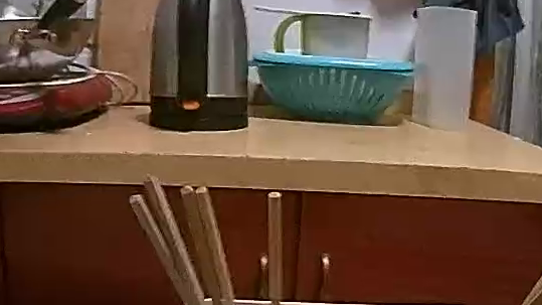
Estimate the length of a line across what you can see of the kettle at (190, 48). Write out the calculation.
Real size ≈ 13.6 cm
Endpoints: (152, 48), (246, 48)
Apparent size = 246 − 152 = 94 px
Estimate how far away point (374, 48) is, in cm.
120.2
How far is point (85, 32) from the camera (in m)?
0.976
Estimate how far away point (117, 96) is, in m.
1.156
